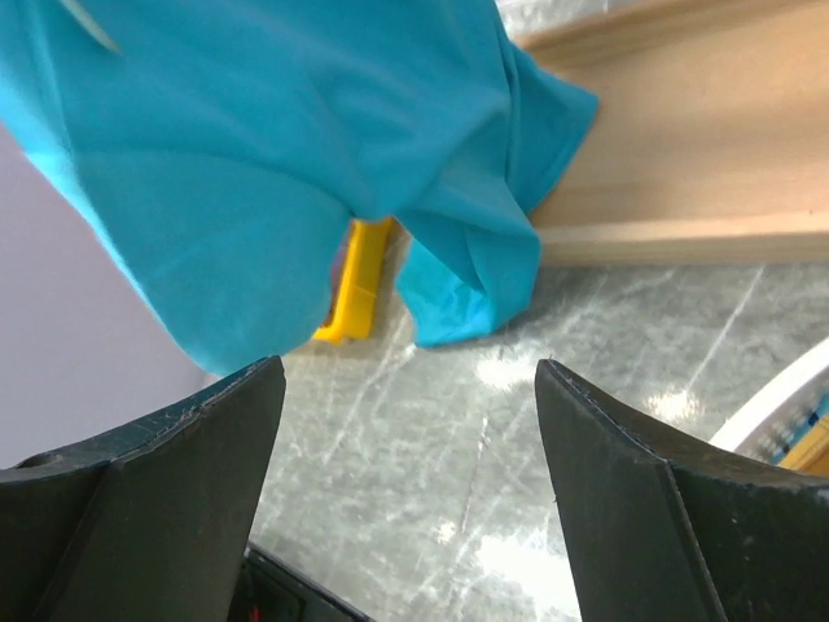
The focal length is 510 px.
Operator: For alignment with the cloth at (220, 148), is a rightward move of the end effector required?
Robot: No
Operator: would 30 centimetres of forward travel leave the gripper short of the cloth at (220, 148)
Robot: No
